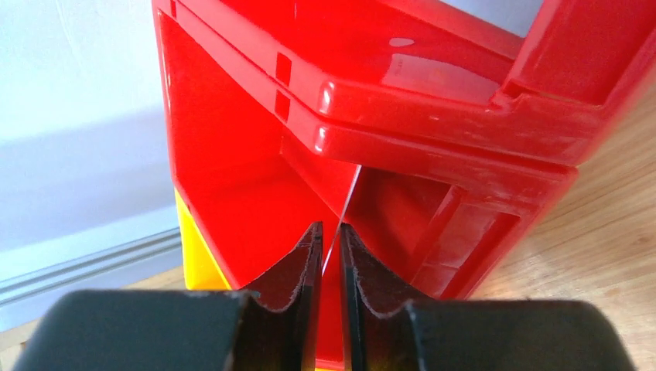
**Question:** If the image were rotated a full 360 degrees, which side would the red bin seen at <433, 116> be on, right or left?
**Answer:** Right

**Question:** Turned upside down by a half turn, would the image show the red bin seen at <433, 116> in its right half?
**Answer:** No

